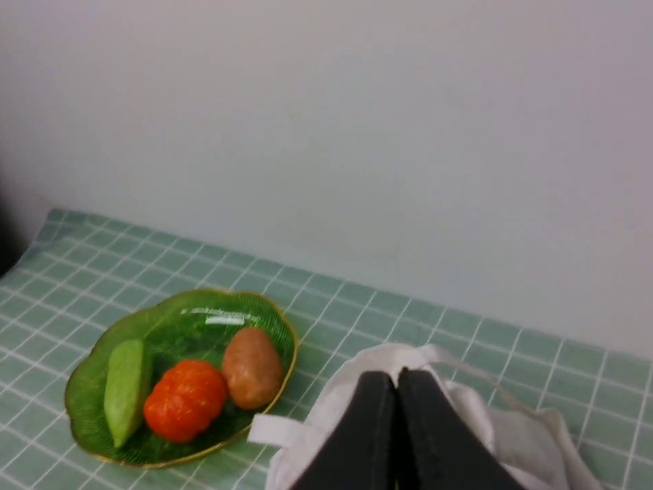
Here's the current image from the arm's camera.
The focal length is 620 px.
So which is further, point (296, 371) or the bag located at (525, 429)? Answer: point (296, 371)
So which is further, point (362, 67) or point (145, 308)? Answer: point (145, 308)
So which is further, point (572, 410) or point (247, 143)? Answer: point (247, 143)
